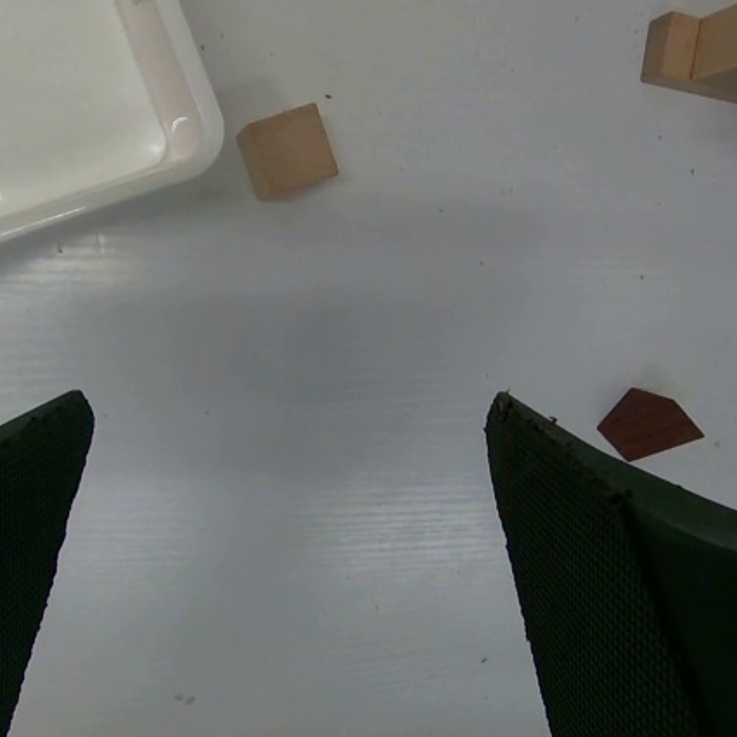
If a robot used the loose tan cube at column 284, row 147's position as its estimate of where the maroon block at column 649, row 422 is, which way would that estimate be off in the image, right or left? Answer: Left.
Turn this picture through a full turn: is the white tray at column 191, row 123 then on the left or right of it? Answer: Left.
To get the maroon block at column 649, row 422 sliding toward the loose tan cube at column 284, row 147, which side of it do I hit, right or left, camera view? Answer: Right.
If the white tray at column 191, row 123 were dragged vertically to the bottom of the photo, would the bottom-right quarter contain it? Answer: No.
